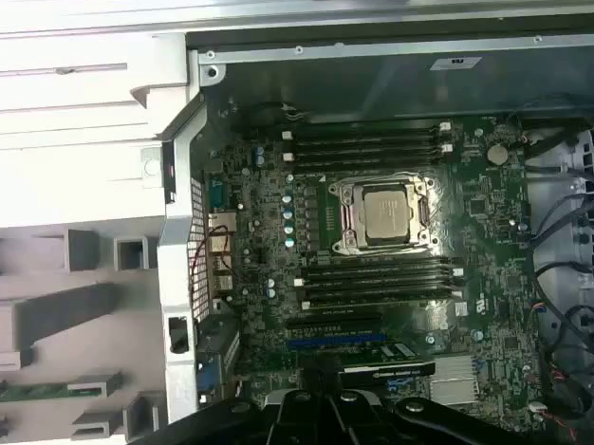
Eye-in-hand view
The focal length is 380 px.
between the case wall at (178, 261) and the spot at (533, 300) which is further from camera The spot at (533, 300).
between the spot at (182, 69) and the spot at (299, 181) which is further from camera The spot at (299, 181).
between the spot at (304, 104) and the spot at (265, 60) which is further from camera The spot at (304, 104).
